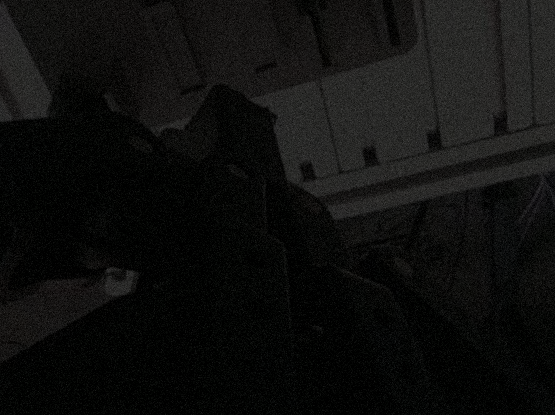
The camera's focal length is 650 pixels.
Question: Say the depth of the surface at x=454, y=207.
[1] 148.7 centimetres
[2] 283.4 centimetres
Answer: [1]

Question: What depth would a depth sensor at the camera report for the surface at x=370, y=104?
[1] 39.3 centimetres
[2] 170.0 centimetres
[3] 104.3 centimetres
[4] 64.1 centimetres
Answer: [1]

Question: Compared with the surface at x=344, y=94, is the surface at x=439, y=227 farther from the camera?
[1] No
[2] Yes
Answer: [2]

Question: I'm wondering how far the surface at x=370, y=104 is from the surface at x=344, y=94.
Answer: 1.7 centimetres

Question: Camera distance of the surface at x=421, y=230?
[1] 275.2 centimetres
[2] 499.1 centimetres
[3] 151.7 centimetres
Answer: [3]

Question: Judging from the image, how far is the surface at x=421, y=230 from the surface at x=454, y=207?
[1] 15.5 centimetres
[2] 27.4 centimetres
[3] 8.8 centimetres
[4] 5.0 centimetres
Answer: [3]

